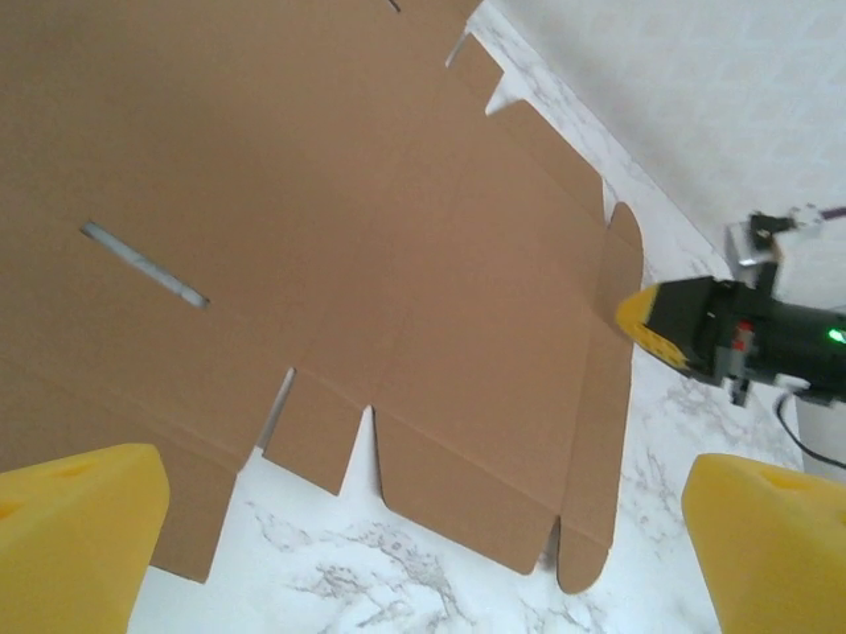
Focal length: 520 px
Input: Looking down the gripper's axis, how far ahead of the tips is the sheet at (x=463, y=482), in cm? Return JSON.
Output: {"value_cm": 15.5}
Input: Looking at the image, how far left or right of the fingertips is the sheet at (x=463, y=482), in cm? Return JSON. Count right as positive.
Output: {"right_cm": 2.2}
